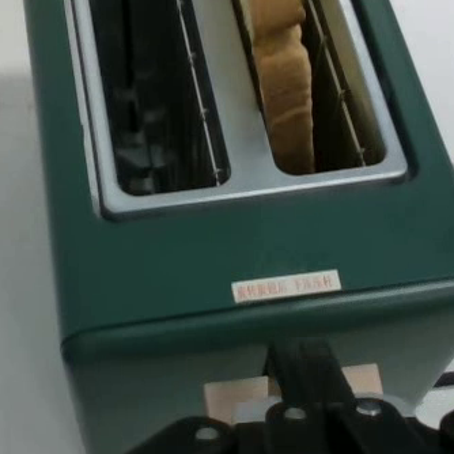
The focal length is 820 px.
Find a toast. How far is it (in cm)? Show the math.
Position in the image: (280, 63)
Edge pixels: (257, 73), (308, 62)
Size in pixels = √((308 − 257)² + (73 − 62)²) = 52 px
True size ≈ 1.6 cm
Distance from the camera = focal length × true size ÷ size in pixels = 820 × 1.6 ÷ 52 = 25.2 cm
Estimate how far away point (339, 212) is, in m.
0.24
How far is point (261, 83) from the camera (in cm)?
25.4
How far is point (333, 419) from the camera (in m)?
0.15
